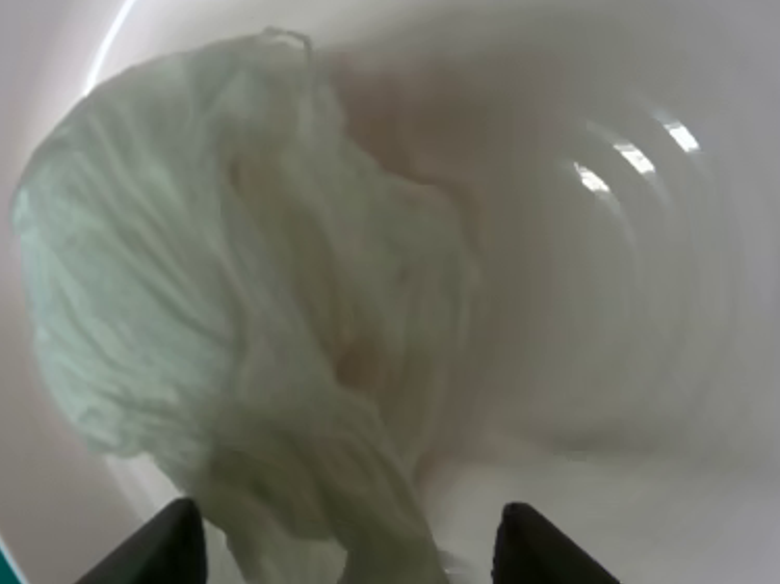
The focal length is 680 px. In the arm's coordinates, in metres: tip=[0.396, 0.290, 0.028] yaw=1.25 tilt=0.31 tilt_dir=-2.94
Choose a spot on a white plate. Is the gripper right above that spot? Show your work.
White plate: at (708, 92)
Spot straight below the gripper: (346, 538)
Gap right in the picture: about 0.051 m
Gap up in the picture: about 0.063 m
Picture right, in the arm's axes = (cos(yaw), sin(yaw)) = (cos(1.25), sin(1.25)) = (0.315, 0.949)
Picture up, in the arm's axes = (-sin(yaw), cos(yaw)) = (-0.949, 0.315)
Move = gap right * picture right + gap up * picture up = 0.051 * (0.315, 0.949) + 0.063 * (-0.949, 0.315) = (-0.044, 0.068) m
New position = tip + move = (0.396, 0.290) + (-0.044, 0.068) = (0.352, 0.358) m
Length of the move = sqrt((-0.044)^2 + 0.068^2) = 0.081 m
Lined up (within 0.02 m)? 0.081 >= 0.02, so no
